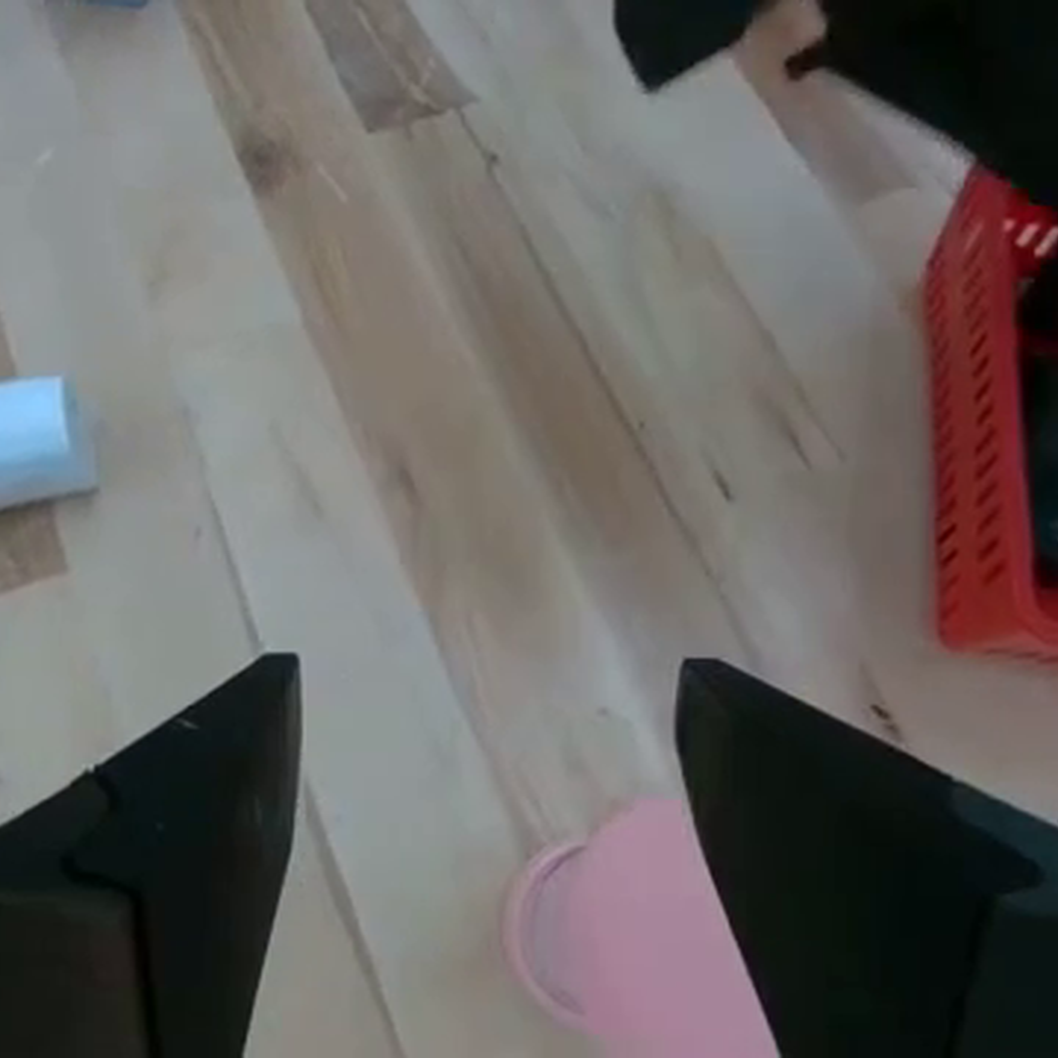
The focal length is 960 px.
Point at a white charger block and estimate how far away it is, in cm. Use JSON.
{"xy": [19, 456], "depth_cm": 25.0}
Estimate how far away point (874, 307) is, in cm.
29.5
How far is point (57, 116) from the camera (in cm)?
32.4
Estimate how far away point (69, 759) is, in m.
0.245
